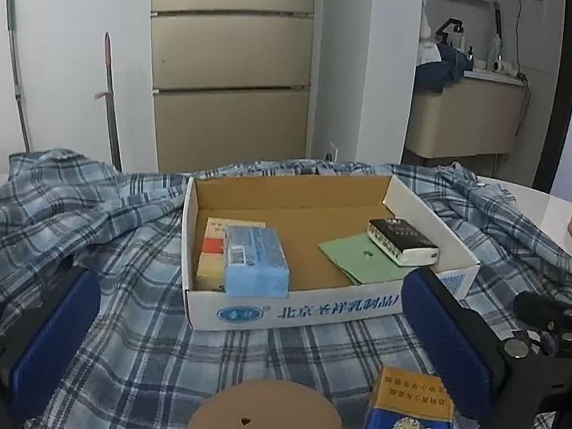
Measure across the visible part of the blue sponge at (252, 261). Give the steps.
True span ≈ 4.1 cm
Edge pixels: (225, 261), (286, 261)
Apparent span = 286 − 225 = 61 px
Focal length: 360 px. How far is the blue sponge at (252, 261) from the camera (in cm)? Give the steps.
Depth = focal length × true span / apparent span = 360 × 4.1 / 61 = 24.2 cm
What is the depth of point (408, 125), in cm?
155.9
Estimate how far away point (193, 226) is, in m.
0.339
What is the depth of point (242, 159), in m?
1.265
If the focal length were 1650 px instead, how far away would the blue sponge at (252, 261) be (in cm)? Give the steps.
Depth = focal length × true span / apparent span = 1650 × 4.1 / 61 = 110.9 cm
